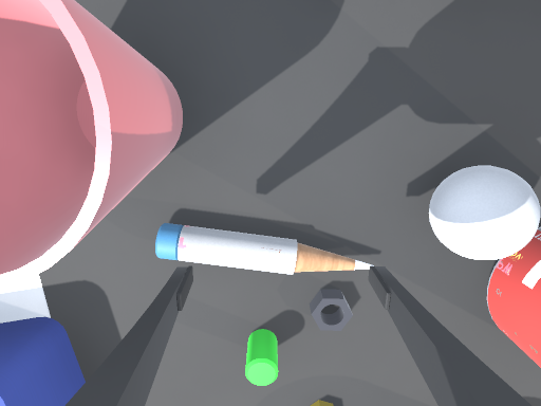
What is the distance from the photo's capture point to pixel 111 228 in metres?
0.180

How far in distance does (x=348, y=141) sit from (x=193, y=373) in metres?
0.160

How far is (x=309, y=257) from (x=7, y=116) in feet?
0.444

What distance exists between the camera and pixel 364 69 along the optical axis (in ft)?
0.524

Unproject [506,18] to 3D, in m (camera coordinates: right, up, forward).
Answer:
(0.106, 0.083, 0.154)

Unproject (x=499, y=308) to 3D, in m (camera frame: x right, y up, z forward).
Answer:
(0.118, -0.054, 0.176)

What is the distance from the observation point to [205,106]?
16.4 cm

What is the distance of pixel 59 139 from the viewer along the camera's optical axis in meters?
0.147

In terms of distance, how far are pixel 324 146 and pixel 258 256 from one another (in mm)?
63

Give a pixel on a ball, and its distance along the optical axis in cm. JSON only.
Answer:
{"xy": [484, 213], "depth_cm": 13.7}

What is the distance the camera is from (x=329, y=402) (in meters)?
0.209

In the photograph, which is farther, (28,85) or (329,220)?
(329,220)

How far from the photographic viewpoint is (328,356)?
7.91 inches

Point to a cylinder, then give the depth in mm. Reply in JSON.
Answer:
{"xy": [262, 357], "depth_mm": 172}

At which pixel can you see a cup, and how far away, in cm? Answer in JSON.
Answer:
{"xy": [64, 129], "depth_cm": 15.2}

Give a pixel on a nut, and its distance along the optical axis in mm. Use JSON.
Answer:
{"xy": [330, 318], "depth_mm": 189}

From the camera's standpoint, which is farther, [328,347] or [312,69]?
[328,347]

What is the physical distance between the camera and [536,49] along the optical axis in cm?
15.8

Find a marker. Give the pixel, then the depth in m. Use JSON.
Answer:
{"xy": [246, 251], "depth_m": 0.165}

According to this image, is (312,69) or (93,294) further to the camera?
(93,294)

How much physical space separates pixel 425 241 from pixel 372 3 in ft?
0.391

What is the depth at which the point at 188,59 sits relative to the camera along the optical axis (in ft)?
0.520
